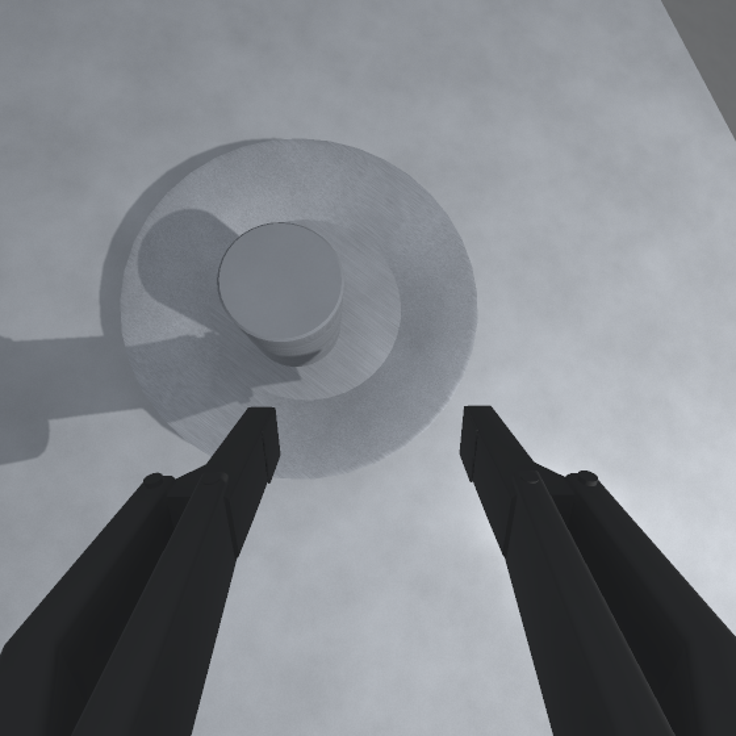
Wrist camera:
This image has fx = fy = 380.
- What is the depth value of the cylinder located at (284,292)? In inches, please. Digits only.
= 7
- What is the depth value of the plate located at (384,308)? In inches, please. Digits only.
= 10
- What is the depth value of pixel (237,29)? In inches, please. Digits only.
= 11
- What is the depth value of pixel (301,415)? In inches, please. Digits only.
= 9
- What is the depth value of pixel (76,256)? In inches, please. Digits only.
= 9
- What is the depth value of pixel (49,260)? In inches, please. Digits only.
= 9
